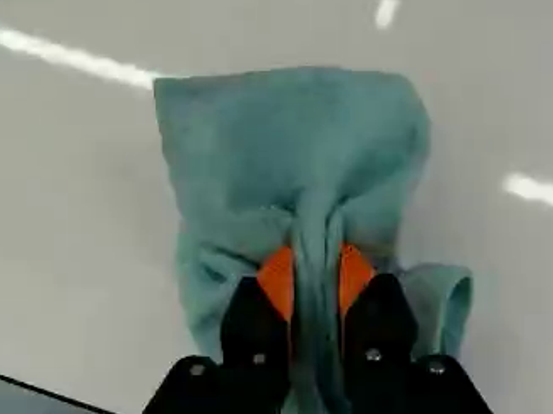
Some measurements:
**So how much further back is point 499,200 than point 354,198, then (cm)? Just the number.**
5.8

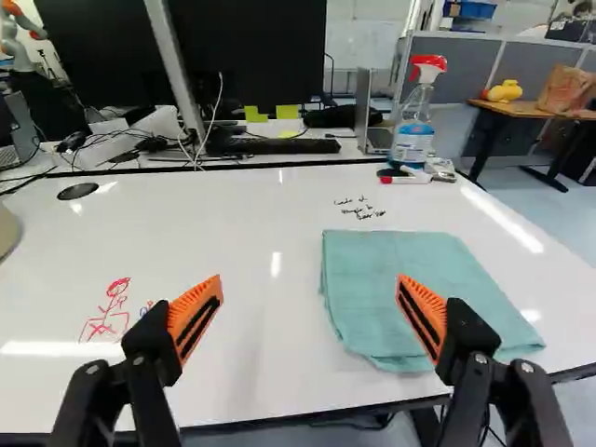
**So how much further back is point 535,19 than point 206,24, then (cm)? Just the number.**
321.8

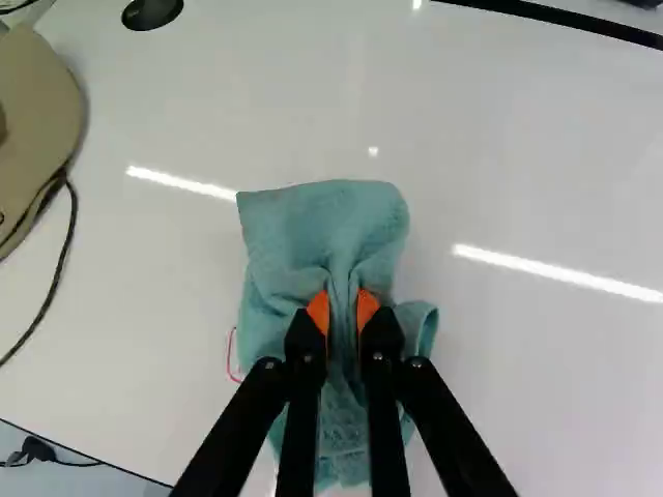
**So how much further back is point 370,46 than point 615,302, then (cm)? Just the number.**
9.2

